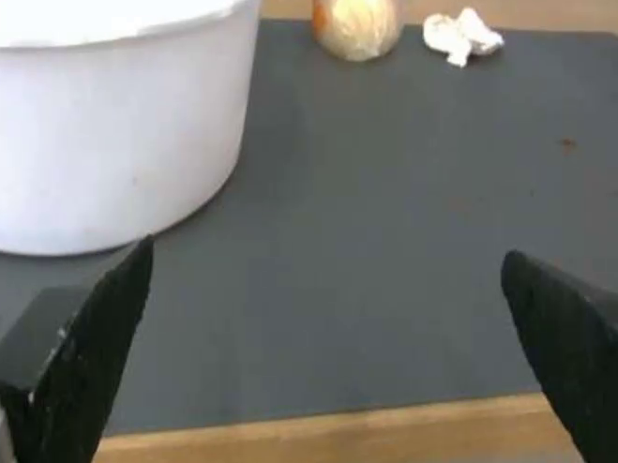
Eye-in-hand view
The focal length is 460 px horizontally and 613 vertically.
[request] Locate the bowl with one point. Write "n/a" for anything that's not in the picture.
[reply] (57,96)
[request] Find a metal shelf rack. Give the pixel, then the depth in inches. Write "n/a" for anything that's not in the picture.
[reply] n/a
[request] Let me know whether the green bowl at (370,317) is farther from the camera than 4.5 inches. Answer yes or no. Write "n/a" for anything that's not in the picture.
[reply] n/a
